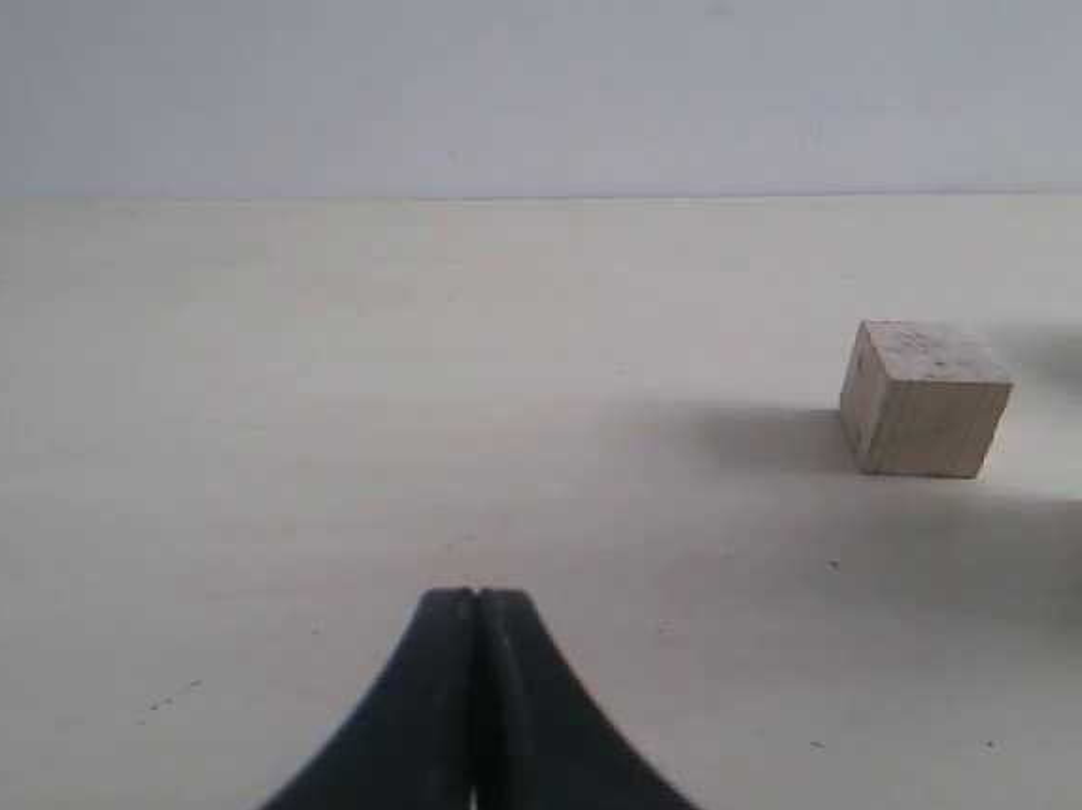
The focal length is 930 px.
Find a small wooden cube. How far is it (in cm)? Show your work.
Position in the image: (924, 397)
Edge pixels: (841, 396), (1005, 402)
Size in pixels = √((1005 − 841)² + (402 − 396)²) = 164 px
Actual size ≈ 7.0 cm
Depth = focal length × actual size ÷ size in pixels = 930 × 7.0 ÷ 164 = 39.7 cm
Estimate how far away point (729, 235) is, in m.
0.615
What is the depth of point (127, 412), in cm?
45.9
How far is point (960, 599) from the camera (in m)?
0.353
